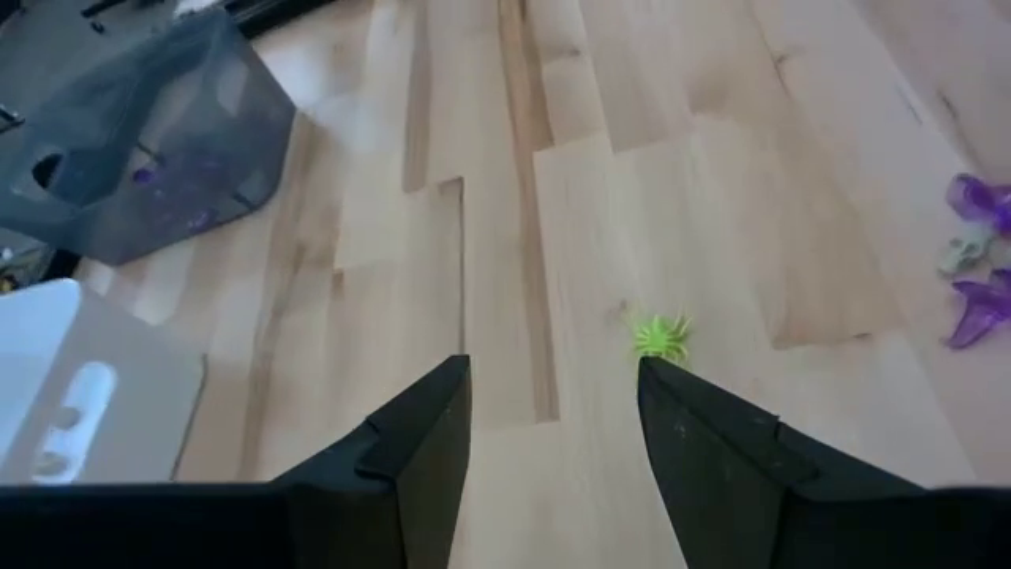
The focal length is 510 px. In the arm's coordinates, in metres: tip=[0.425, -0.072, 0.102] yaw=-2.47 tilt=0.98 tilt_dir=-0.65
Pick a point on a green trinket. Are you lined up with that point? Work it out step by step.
Green trinket: at (661, 335)
Going straight down, the gripper lands at: (634, 484)
Offset right in the image ≈ 0.020 m
Offset up in the image ≈ 0.057 m
Image right, in the arm's axes = (cos(yaw), sin(yaw)) = (cos(-2.47), sin(-2.47)) = (-0.783, -0.622)
Image up, in the arm's axes = (-sin(yaw), cos(yaw)) = (0.622, -0.783)
Move = offset right × image right + offset up × image up = 0.020 × (-0.783, -0.622) + 0.057 × (0.622, -0.783) = (0.020, -0.057) m
New position = tip + move = (0.425, -0.072) + (0.020, -0.057) = (0.445, -0.129) m
Distance to move = √(0.020² + (-0.057)²) = 0.060 m
Lined up (within 0.02 m)? 0.060 ≥ 0.02, so no
